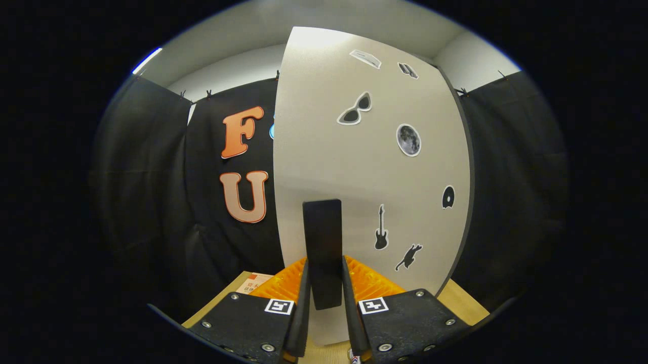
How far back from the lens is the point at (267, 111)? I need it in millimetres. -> 761
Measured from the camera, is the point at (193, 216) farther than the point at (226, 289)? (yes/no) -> Yes.
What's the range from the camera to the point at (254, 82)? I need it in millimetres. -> 772
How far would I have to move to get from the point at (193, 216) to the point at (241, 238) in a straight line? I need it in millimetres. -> 365
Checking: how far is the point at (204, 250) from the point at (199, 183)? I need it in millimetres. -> 469
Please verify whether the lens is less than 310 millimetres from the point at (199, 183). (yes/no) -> No.
